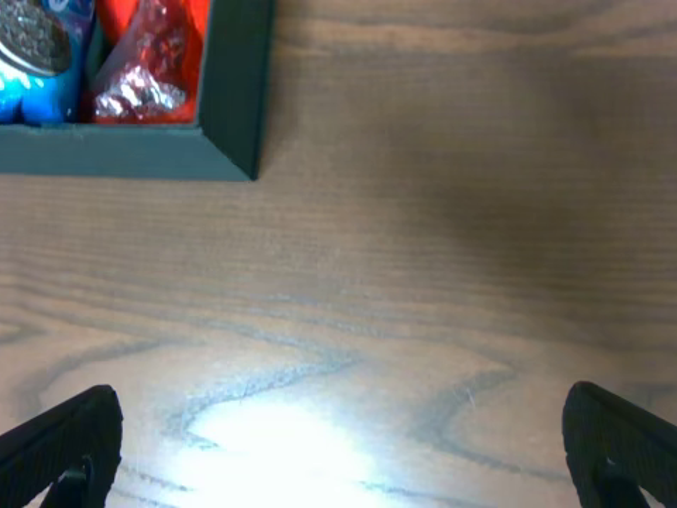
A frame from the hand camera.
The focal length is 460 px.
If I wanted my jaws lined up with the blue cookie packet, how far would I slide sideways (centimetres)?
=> Left 14.9 cm.
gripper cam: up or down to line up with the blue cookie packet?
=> Up.
